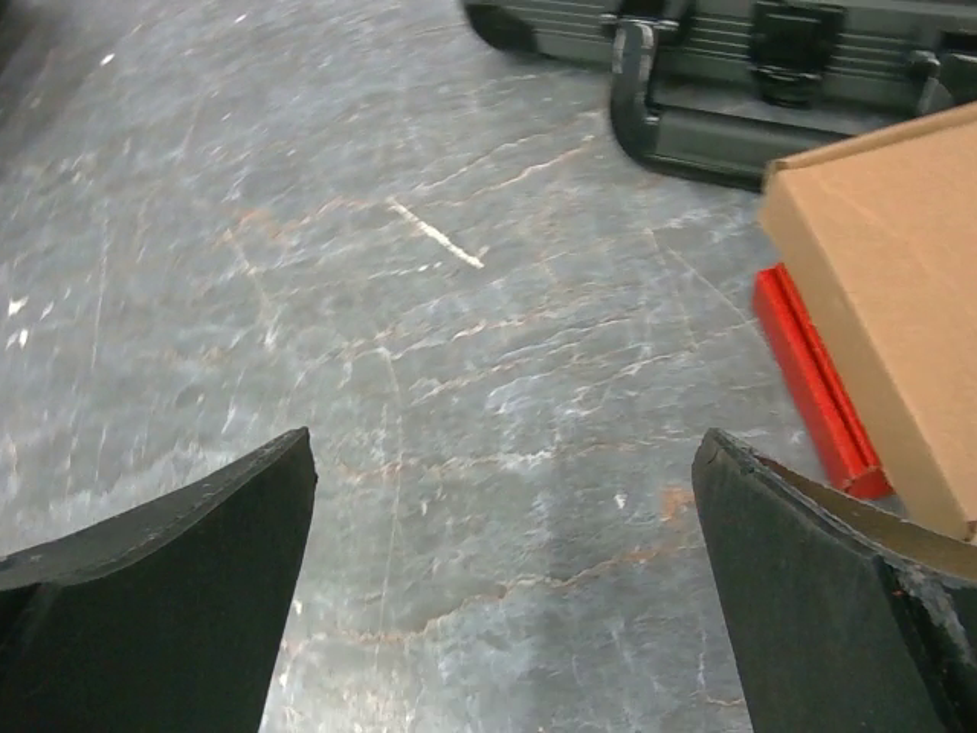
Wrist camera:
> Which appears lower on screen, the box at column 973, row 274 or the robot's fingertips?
The robot's fingertips.
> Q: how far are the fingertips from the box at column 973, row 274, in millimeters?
150 mm.
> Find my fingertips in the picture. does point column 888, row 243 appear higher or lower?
Higher.
